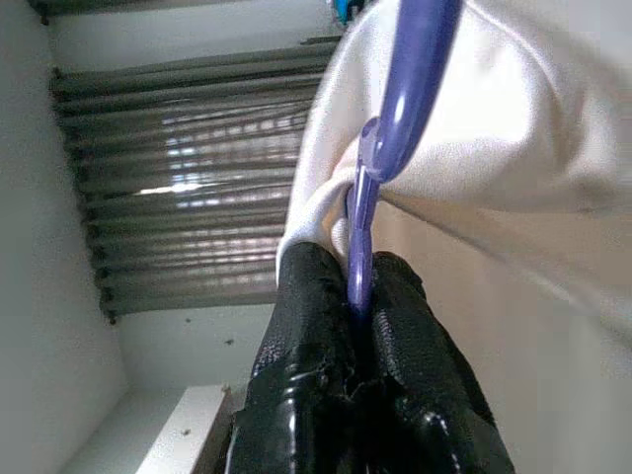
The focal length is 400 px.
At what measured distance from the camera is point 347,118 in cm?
11.2

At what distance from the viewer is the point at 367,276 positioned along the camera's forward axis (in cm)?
7.5

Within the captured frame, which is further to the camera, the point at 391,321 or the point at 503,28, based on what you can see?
the point at 503,28

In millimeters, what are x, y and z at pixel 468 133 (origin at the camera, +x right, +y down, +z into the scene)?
(34, -23, 91)

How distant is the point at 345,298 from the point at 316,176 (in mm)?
46

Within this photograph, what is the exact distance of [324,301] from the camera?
2.69 inches

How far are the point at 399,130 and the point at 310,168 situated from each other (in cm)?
5.6

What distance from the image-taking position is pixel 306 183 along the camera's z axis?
0.11 m

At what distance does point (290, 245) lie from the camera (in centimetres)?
8.8

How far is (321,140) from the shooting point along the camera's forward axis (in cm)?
11.3

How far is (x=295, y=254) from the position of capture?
8.4 centimetres

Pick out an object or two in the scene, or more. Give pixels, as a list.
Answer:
- hanger (390,148)

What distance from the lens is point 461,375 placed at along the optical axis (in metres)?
0.06

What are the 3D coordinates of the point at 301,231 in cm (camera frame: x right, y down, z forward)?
(-0.4, -0.1, 8.9)
